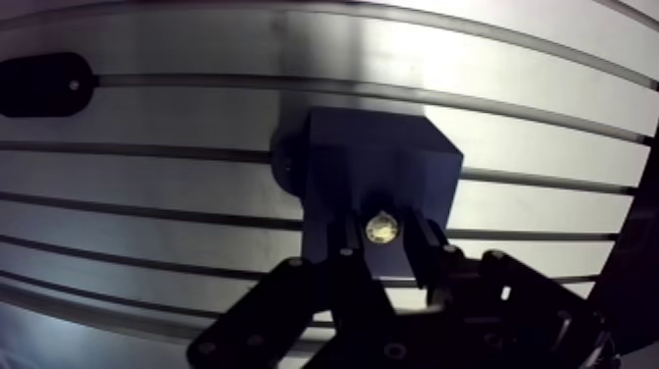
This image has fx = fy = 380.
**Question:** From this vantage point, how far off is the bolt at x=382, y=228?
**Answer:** Depth: 0.176 m.

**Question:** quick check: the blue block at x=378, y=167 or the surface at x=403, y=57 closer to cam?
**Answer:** The blue block at x=378, y=167 is closer to the camera.

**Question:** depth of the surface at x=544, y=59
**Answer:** Close to 0.212 m.

